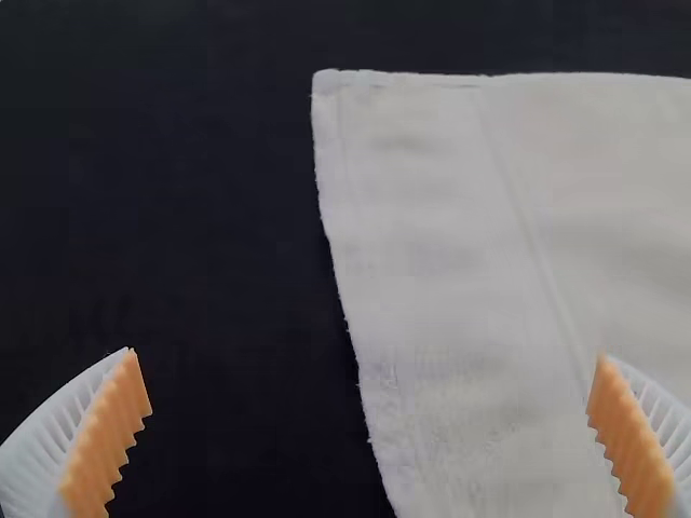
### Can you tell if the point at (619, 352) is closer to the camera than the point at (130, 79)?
Yes.

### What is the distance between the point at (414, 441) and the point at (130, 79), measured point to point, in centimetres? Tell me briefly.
Close to 23.1 cm.

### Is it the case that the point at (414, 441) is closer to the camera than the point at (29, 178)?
Yes.

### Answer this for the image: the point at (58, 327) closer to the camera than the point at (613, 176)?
Yes.

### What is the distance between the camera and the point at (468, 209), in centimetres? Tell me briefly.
25.5 cm.

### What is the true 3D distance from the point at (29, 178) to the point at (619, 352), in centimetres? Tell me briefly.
My estimate is 28.1 cm.

